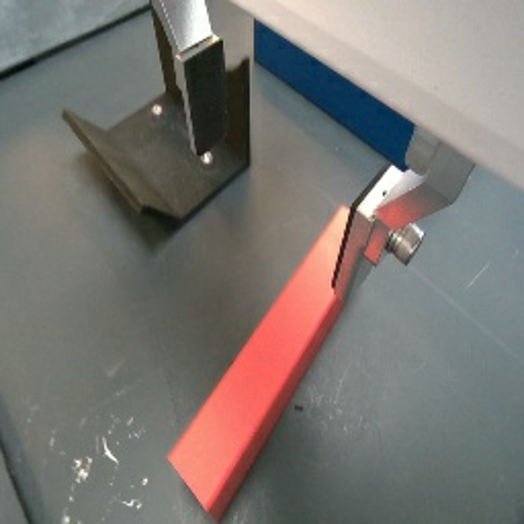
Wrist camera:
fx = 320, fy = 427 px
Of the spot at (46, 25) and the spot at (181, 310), the spot at (46, 25) is higher.
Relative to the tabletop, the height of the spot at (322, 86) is 18 mm.
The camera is 191 mm above the tabletop.
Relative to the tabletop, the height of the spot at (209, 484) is 39 mm.
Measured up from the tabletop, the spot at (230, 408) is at 39 mm.
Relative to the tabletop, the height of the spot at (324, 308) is 40 mm.
